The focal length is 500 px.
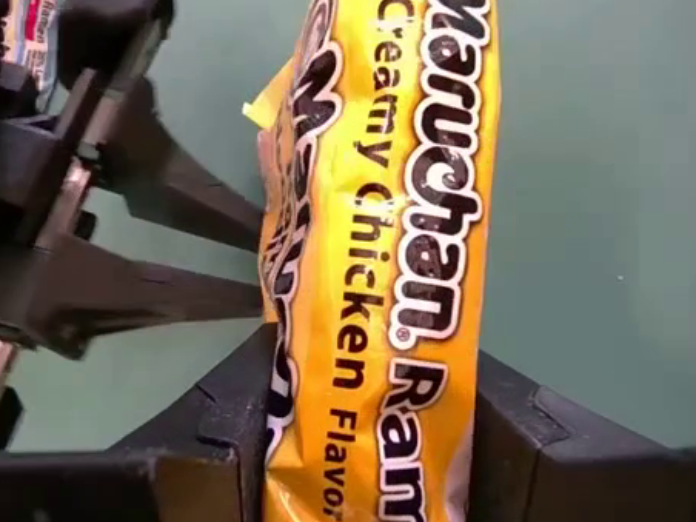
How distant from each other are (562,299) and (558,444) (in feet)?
0.248

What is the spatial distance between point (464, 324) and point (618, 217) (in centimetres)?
7.7

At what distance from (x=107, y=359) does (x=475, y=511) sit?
0.217 m

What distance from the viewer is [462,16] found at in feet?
0.242

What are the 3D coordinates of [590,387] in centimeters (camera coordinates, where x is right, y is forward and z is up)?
(5.8, 12.3, -3.0)

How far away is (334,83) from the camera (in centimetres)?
7.3

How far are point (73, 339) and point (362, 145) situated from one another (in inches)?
5.20

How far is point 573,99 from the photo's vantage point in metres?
0.133

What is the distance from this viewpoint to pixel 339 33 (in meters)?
0.073

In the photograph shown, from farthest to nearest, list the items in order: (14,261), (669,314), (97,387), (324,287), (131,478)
(97,387), (14,261), (669,314), (324,287), (131,478)

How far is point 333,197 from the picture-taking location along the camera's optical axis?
0.068 metres

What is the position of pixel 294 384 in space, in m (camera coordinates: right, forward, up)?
(-0.007, 0.068, -0.017)

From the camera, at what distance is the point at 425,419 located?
2.65 inches

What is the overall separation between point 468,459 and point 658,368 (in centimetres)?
7.0

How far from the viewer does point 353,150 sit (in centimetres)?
6.9

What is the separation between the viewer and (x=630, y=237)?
0.122 metres

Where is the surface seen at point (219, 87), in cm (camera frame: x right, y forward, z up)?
(-5.6, 21.5, 7.6)

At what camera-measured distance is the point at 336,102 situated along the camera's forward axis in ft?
0.235

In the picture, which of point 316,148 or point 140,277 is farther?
point 140,277

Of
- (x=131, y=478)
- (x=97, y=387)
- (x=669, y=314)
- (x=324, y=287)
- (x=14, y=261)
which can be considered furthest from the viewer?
(x=97, y=387)

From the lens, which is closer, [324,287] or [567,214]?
[324,287]

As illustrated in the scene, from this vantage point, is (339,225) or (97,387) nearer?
(339,225)
